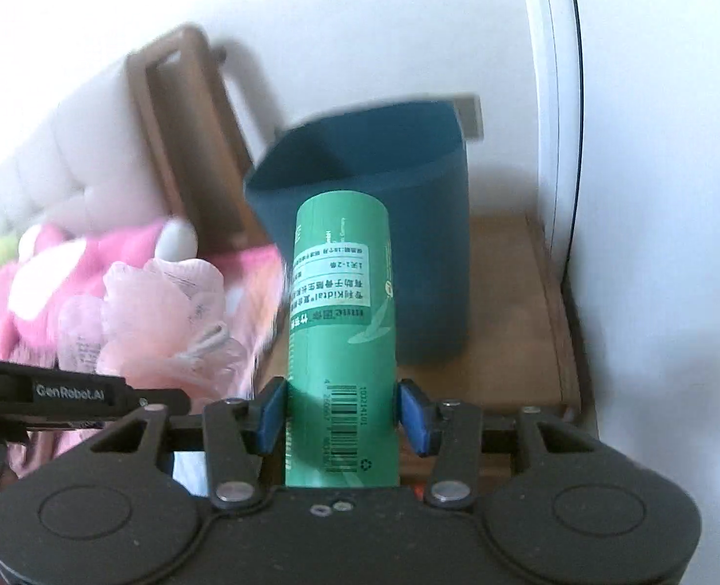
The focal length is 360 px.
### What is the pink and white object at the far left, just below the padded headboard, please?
A plush toy

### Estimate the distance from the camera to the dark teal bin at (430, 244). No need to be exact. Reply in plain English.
About 355 millimeters from the camera.

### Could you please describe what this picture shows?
A black gripper holds a green cylindrical container with printed labels in front of a dark teal bin on a wooden surface, with pink soft items and a padded headboard to the left.

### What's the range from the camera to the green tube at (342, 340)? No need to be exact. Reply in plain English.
The depth is 123 millimeters.

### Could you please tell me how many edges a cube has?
Twelve edges

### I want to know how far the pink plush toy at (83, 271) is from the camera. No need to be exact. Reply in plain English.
Estimated at 533 millimeters.

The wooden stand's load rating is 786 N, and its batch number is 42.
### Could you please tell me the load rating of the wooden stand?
The wooden stand's load rating is 786 N.

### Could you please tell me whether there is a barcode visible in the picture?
Yes, there is a barcode visible.

